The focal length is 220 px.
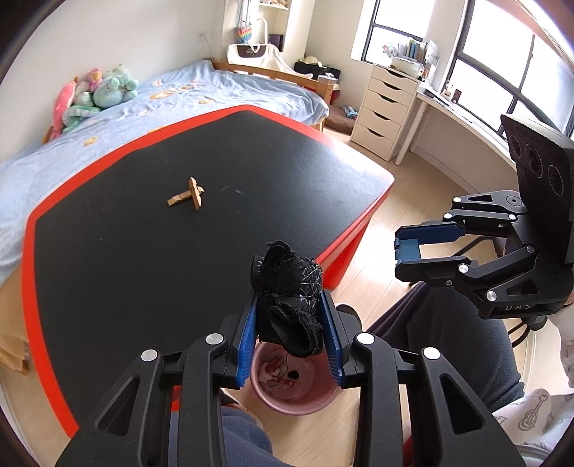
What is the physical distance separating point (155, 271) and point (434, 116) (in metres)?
2.102

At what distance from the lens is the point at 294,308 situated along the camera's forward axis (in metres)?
0.097

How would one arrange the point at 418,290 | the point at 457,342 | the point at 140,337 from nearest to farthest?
the point at 140,337 < the point at 457,342 < the point at 418,290

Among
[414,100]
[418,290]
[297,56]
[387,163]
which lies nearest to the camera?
[418,290]

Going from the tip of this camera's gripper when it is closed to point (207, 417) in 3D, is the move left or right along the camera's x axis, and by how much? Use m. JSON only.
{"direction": "left", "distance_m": 0.021}

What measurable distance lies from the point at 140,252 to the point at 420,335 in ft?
1.365

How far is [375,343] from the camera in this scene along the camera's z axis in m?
0.072

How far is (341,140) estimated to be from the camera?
4.937 feet

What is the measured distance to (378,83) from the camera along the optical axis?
1104 mm

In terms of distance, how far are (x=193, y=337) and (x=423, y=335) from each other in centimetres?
31.3

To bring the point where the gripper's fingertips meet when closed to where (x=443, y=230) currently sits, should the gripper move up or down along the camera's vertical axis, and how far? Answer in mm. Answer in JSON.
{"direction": "up", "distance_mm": 45}

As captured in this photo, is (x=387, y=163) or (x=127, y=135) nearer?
(x=127, y=135)

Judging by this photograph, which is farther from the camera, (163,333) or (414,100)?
(414,100)

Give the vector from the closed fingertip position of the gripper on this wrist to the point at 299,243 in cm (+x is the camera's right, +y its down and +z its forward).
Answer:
(1.3, -3.4, 15.2)

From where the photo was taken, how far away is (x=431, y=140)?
4.923ft

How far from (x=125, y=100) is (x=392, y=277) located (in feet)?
5.489

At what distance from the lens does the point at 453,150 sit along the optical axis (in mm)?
1397

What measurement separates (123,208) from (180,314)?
213mm

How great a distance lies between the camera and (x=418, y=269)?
0.130 m

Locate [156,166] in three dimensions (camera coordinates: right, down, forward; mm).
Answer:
(-252, -144, 345)

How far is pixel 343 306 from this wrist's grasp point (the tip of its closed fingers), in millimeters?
611

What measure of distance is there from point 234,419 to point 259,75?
57.37 inches

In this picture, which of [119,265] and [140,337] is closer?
[140,337]

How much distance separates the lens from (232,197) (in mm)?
319

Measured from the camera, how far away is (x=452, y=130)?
4.254ft

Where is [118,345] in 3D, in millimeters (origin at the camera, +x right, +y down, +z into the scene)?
(-185, 111, 166)

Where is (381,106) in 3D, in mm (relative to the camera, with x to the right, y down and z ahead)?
(632, -929, 1201)
